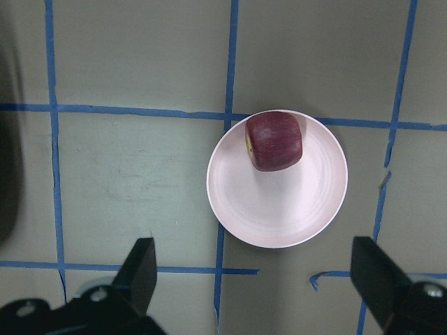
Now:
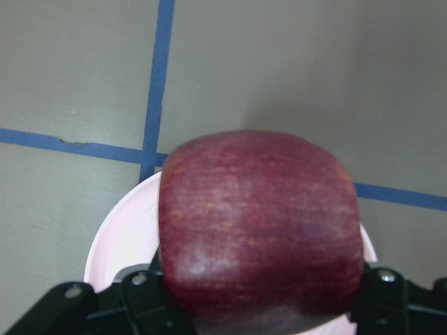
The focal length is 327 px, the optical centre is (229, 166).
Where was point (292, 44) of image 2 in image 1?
[293, 54]
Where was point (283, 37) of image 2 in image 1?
[288, 51]
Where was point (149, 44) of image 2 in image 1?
[225, 60]
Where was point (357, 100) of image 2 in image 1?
[326, 78]
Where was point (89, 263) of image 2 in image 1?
[208, 168]
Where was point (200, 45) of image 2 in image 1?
[250, 59]
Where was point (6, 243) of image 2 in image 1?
[156, 169]
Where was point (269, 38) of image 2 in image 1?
[282, 52]
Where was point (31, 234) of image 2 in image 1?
[169, 163]
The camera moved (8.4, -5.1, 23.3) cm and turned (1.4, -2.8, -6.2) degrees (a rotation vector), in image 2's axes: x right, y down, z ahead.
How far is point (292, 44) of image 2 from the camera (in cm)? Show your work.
Match in image 1: (293, 54)
Lens distortion: small
With the camera's turn undone = (293, 54) rotated by (-1.4, 2.8, 6.2) degrees = (321, 70)
Parallax in x = 321 - 292 = 29 px
Pixels from centre = 321 - 229 = 92 px
Depth = (focal length · move right - pixels from centre · move ahead) / parallax = (327 · 8.4 - 92 · 23.3) / 29 = (2746.8 - 2143.6) / 29 = 603.2 / 29 = 20.8 cm
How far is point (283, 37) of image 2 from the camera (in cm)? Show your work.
Match in image 1: (288, 51)
Lens distortion: small
With the camera's turn undone = (288, 51) rotated by (-1.4, 2.8, 6.2) degrees = (316, 67)
Parallax in x = 316 - 283 = 33 px
Pixels from centre = 316 - 229 = 87 px
Depth = (focal length · move right - pixels from centre · move ahead) / parallax = (327 · 8.4 - 87 · 23.3) / 33 = (2746.8 - 2027.1) / 33 = 719.7 / 33 = 21.8 cm
